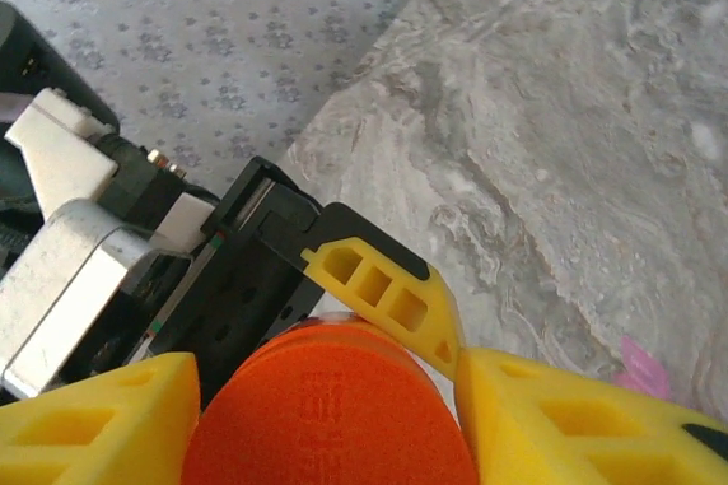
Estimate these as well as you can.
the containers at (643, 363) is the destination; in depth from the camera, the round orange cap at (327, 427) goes farther
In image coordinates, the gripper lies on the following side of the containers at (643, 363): left.
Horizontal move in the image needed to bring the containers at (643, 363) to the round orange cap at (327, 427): left.
